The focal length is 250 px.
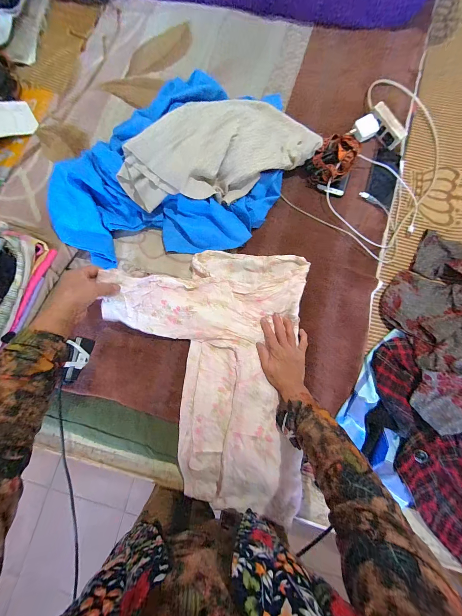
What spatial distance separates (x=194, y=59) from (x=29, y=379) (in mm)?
1024

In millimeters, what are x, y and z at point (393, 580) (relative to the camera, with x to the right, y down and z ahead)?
(154, 257, 232)

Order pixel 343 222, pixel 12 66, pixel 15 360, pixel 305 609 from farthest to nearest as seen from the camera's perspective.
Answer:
1. pixel 12 66
2. pixel 343 222
3. pixel 15 360
4. pixel 305 609

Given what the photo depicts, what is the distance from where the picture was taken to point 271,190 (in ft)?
2.041

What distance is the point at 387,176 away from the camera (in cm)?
67.6

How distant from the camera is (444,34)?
806mm

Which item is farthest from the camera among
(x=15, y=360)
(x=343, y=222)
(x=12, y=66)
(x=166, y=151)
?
(x=12, y=66)

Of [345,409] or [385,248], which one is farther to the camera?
[385,248]

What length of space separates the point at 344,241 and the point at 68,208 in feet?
2.187

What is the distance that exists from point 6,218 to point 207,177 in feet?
1.750

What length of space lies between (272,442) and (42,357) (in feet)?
1.431

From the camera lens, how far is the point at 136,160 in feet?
1.768

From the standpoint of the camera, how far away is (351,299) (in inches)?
23.52

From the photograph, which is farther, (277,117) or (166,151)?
(277,117)

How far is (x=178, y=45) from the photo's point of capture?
31.70 inches

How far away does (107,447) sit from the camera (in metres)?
0.571

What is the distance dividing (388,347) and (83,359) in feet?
2.130

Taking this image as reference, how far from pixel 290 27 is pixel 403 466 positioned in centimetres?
129.3

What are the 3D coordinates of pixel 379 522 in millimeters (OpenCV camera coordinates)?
(172, 249, 286)

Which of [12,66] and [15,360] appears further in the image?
[12,66]

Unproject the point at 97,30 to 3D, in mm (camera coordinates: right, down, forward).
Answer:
(-447, -933, 826)

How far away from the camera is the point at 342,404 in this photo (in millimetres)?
566

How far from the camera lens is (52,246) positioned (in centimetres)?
58.3
